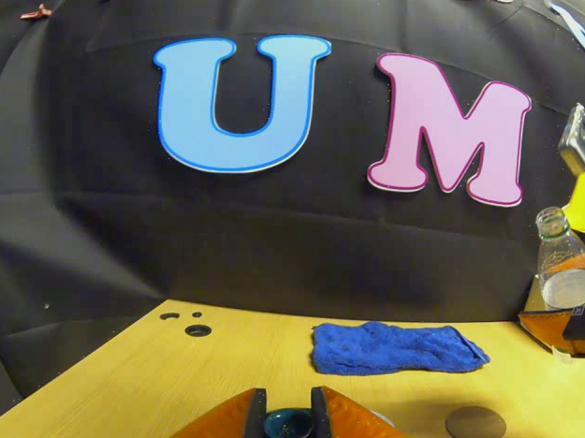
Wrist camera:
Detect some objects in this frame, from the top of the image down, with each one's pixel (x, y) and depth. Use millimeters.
- pink letter M: [423, 104]; 461 mm
- blue letter U: [190, 133]; 501 mm
- blue cloth: [372, 347]; 530 mm

